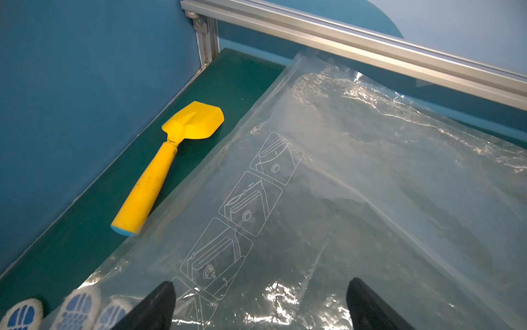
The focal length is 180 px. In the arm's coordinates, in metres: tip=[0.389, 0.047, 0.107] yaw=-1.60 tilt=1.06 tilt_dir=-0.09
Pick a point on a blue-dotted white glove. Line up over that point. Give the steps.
Blue-dotted white glove: pixel (77, 308)
Spot straight below the gripper: (251, 286)
Gap right in the image ≈ -0.143 m
Gap up in the image ≈ -0.015 m
Image right, in the arm's axes = (cos(yaw), sin(yaw)) = (cos(-1.60), sin(-1.60)) = (-0.029, -1.000)
Image up, in the arm's axes = (-sin(yaw), cos(yaw)) = (1.000, -0.029)
Move = gap right · image right + gap up · image up = -0.143 · (-0.029, -1.000) + (-0.015) · (1.000, -0.029) = (-0.011, 0.143) m
Goal = tip + move = (0.389, 0.047) + (-0.011, 0.143) = (0.378, 0.190) m
Distance to move = √((-0.011)² + 0.143²) = 0.143 m
Lined up to begin with (within 0.02 m)? 0.143 ≥ 0.02, so no
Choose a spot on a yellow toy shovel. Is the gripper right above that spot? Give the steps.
Yellow toy shovel: pixel (168, 163)
Spot straight below the gripper: (251, 286)
Gap right in the image ≈ -0.099 m
Gap up in the image ≈ 0.111 m
Image right, in the arm's axes = (cos(yaw), sin(yaw)) = (cos(-1.60), sin(-1.60)) = (-0.029, -1.000)
Image up, in the arm's axes = (-sin(yaw), cos(yaw)) = (1.000, -0.029)
Move = gap right · image right + gap up · image up = -0.099 · (-0.029, -1.000) + 0.111 · (1.000, -0.029) = (0.114, 0.096) m
Goal = tip + move = (0.389, 0.047) + (0.114, 0.096) = (0.503, 0.143) m
Distance to move = √(0.114² + 0.096²) = 0.149 m
Lined up (within 0.02 m)? 0.149 ≥ 0.02, so no
